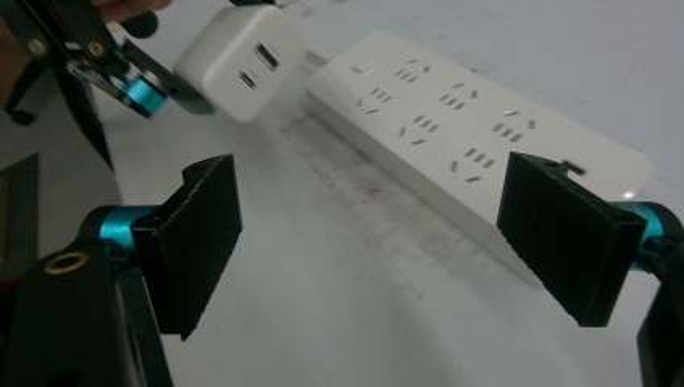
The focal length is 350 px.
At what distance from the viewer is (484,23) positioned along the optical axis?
1.012 feet

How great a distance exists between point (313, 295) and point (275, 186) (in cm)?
8.9

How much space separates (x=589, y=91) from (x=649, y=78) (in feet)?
0.130

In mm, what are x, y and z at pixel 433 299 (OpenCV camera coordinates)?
(51, 58, 193)

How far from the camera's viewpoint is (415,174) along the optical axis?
0.212 m

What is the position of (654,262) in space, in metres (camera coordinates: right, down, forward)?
(0.066, 0.014, 0.073)

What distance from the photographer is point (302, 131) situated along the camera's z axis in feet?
0.925

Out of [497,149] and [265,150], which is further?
[265,150]

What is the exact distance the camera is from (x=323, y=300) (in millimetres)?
205

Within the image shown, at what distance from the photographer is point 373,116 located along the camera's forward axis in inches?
9.25

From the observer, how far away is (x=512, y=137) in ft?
0.671

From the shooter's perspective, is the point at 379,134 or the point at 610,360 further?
the point at 379,134

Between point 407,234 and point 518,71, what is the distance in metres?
0.164

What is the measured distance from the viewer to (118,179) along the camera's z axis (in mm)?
298

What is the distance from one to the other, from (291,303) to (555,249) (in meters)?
0.155

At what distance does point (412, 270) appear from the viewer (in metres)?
0.204

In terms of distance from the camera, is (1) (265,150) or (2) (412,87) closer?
(2) (412,87)

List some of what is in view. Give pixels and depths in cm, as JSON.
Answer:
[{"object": "charger", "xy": [244, 68], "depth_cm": 14.5}, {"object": "strip", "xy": [470, 162], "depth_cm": 20.2}]
